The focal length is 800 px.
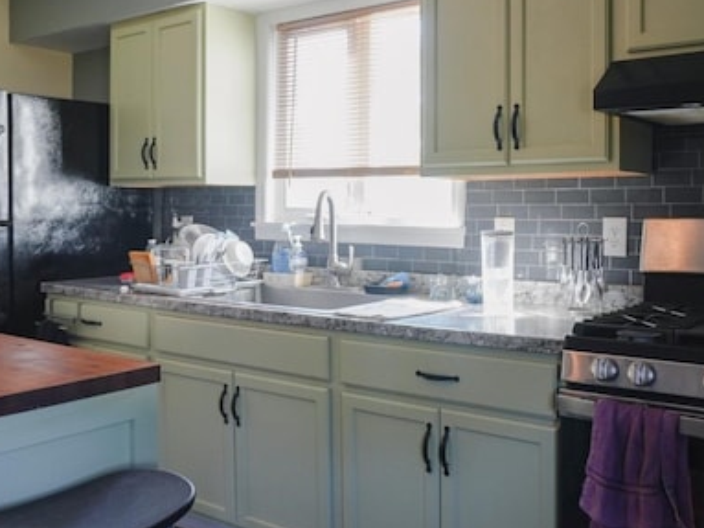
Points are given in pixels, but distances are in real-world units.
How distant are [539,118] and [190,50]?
65.7 inches

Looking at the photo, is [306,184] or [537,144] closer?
[537,144]

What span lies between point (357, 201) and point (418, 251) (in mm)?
398

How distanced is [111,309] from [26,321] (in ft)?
1.76

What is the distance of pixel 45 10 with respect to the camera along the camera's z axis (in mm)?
3901

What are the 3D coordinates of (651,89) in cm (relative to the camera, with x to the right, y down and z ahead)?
(75, -44, 197)

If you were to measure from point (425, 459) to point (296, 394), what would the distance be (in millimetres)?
496

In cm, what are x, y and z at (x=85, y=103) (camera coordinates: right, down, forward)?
(-121, -73, 368)

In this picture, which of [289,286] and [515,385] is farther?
[289,286]

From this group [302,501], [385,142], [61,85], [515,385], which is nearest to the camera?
[515,385]

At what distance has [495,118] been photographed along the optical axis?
2.42 meters

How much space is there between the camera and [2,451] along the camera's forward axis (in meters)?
1.59

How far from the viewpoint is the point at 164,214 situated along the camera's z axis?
13.2 ft

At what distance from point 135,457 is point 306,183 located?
6.04 feet

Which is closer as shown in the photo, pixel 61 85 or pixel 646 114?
pixel 646 114

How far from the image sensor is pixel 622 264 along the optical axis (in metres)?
2.50

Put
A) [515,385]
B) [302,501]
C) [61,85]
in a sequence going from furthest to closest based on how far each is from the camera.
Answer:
[61,85] > [302,501] > [515,385]

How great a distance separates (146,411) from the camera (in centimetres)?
183

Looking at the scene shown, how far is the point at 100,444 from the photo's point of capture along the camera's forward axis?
1748 mm

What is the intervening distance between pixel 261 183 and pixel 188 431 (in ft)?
3.88

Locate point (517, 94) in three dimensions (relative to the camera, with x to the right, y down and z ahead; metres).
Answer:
(0.50, -0.51, 2.37)

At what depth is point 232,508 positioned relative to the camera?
2.78 metres

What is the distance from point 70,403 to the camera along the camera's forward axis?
1685mm
